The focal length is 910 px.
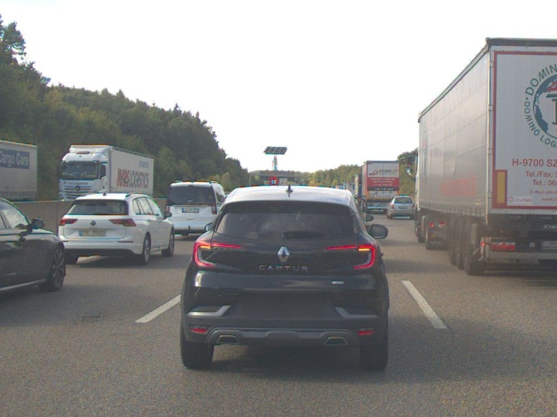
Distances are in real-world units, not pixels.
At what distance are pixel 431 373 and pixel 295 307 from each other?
1.35 metres

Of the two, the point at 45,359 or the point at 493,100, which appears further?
the point at 493,100

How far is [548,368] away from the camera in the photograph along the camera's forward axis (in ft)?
26.2

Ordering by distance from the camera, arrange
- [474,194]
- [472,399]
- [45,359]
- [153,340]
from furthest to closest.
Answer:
[474,194], [153,340], [45,359], [472,399]

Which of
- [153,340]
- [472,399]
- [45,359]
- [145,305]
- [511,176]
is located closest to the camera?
[472,399]

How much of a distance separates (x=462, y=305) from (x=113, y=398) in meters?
6.80

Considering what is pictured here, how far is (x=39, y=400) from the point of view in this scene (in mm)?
6806

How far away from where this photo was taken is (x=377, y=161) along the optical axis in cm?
6924

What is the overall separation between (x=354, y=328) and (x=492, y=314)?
498 centimetres

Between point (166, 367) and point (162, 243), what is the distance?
42.3 feet

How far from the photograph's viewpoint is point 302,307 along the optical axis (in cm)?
736

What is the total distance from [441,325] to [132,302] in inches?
180

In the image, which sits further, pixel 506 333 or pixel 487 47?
pixel 487 47

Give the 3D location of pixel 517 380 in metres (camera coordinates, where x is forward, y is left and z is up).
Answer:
(7.46, -1.99, -1.37)

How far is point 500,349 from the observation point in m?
9.04

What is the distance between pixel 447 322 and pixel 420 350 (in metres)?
2.13

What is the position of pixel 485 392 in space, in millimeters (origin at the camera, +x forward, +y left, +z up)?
(6912, -1583, -1350)

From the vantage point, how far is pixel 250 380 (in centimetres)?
749

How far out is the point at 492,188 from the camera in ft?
48.0

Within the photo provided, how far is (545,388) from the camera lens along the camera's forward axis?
23.6 feet

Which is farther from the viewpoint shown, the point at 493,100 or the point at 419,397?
the point at 493,100

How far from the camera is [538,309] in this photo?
40.2 feet

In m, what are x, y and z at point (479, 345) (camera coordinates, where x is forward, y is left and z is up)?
(9.13, -2.04, -1.33)
